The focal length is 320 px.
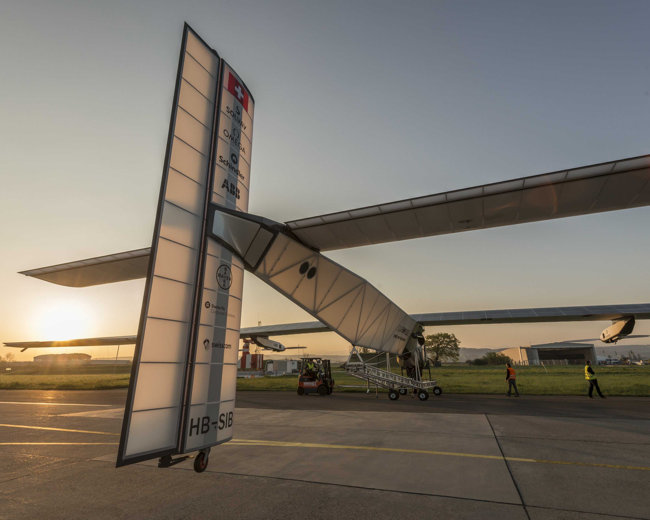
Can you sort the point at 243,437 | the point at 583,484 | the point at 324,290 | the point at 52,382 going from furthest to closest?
the point at 52,382 > the point at 324,290 > the point at 243,437 > the point at 583,484

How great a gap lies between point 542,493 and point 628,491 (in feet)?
4.04

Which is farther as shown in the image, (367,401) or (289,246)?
(367,401)

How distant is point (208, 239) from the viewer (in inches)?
213

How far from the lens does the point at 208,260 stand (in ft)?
17.6

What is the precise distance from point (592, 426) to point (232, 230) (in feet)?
36.8

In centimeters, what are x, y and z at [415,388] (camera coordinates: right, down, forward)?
(509, 718, 1777)

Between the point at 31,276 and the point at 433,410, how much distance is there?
18295 millimetres

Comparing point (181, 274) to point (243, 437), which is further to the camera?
point (243, 437)

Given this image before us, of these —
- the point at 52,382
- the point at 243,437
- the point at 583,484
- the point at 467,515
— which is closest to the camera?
the point at 467,515

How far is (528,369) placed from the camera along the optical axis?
53.8m

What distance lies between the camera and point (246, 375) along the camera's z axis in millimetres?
45875

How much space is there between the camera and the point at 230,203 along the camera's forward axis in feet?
19.9

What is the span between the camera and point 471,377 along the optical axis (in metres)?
34.3

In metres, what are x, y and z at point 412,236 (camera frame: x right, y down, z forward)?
(2.80, -0.74, 10.20)

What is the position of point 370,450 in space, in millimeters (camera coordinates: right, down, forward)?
(1002, 4216, 7020)

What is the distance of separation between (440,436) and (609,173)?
25.1 ft

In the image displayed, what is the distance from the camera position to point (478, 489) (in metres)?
4.76

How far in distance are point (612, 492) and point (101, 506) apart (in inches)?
288

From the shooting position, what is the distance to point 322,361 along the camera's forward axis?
2239cm

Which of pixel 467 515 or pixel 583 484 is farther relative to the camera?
pixel 583 484

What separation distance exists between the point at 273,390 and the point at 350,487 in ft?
68.7

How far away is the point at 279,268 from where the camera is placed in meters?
11.4
